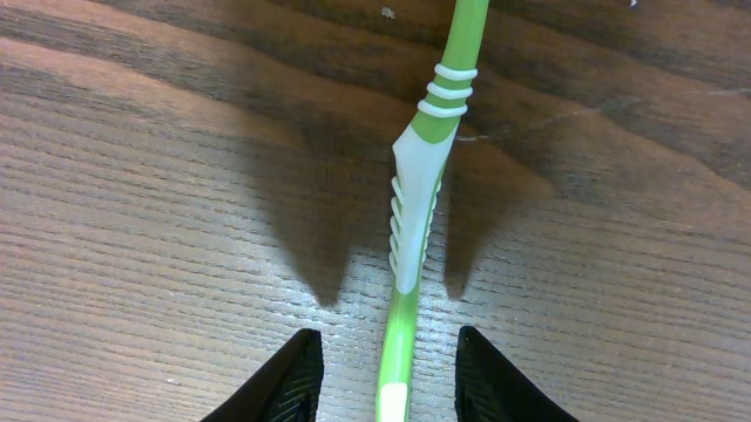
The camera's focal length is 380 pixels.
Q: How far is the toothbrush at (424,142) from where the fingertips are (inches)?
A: 2.1in.
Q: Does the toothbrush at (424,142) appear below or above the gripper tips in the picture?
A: Above.
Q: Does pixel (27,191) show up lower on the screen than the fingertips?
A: No.
